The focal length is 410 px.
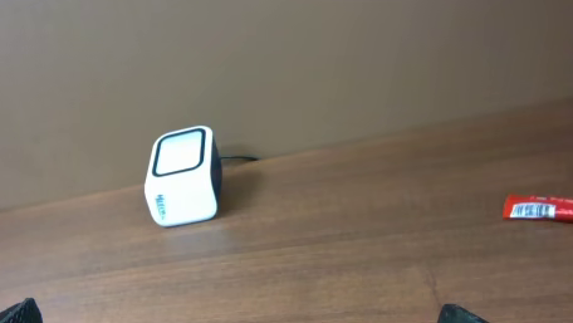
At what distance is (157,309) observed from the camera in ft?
1.244

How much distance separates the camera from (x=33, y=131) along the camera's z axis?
2.061ft

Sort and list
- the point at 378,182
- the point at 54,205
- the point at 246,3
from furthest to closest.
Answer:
the point at 54,205
the point at 246,3
the point at 378,182

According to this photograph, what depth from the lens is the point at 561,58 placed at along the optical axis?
58.7cm

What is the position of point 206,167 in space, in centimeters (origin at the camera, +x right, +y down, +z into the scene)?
(-10.1, 0.8, 50.6)

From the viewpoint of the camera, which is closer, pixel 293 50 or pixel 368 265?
pixel 368 265

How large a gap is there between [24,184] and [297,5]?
553 millimetres

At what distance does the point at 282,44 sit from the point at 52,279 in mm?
429

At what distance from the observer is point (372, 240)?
1.356 ft

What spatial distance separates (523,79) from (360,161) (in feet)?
0.821

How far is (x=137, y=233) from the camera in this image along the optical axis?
1.712 ft

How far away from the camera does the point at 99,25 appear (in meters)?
0.557

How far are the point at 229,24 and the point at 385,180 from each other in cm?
29.3

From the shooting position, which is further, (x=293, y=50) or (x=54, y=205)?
(x=54, y=205)

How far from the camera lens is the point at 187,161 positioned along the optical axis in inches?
20.47

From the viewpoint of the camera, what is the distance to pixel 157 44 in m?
0.570

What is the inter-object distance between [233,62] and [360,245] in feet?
1.052

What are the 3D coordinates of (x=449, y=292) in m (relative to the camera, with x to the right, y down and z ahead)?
(0.128, 0.104, 0.336)

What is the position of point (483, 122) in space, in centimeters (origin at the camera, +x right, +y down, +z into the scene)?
(26.8, -5.3, 59.6)

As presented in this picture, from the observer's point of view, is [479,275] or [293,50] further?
[293,50]

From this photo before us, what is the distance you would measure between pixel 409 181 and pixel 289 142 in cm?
20.5

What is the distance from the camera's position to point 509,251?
1.190ft

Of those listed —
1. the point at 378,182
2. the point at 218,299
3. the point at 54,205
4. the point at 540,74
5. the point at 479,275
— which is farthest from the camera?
the point at 54,205
